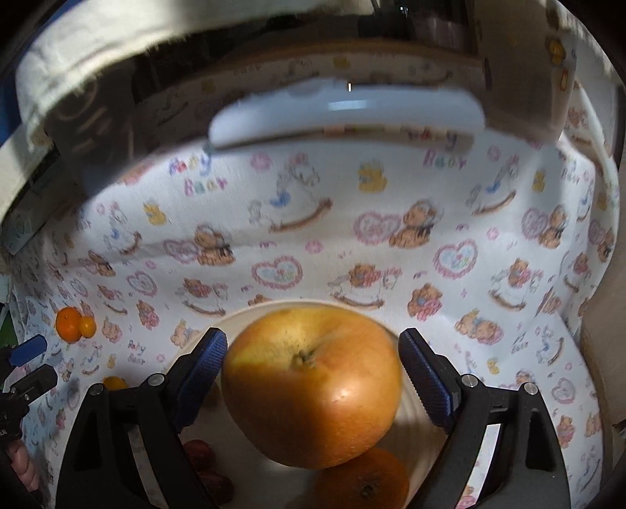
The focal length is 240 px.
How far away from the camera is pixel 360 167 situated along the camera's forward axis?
0.11 meters

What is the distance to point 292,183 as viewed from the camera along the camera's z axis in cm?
12.0

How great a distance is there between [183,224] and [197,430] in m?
0.15

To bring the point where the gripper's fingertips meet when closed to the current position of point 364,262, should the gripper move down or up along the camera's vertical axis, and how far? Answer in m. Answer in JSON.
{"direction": "up", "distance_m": 0.038}

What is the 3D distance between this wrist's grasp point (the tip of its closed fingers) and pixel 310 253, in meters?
0.05

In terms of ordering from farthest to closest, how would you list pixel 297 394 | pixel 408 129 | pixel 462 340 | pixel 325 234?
pixel 462 340 > pixel 325 234 > pixel 408 129 > pixel 297 394

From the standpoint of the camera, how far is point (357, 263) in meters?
0.16

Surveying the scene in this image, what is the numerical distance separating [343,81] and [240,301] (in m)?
0.21

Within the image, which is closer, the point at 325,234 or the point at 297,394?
the point at 297,394

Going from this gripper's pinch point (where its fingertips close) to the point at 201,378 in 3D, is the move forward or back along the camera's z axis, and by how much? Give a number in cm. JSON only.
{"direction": "back", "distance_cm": 4.8}

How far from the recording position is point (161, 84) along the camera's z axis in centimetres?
17.0

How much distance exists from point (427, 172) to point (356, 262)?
0.08 metres

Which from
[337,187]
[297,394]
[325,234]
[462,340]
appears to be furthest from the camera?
[462,340]

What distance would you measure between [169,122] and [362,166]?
0.685ft

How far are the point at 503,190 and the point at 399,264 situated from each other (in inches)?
3.69

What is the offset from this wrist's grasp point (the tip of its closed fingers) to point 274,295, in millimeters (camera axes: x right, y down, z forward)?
(-31, -12, 56)

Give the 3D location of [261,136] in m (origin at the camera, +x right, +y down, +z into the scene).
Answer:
(-0.024, -0.061, 0.101)

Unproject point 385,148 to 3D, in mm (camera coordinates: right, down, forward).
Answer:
(36, -57, 105)

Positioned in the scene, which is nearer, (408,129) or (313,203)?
(408,129)

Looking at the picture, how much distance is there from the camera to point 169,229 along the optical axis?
13.8 centimetres

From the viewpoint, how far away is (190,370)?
7.6 cm

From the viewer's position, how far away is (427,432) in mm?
112

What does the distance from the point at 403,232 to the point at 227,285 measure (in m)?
0.13

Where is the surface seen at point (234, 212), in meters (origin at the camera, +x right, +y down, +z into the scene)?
(-0.045, -0.030, 0.131)

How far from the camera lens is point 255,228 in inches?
5.53

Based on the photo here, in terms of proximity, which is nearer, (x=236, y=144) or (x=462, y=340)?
(x=236, y=144)

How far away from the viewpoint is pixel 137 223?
0.13 meters
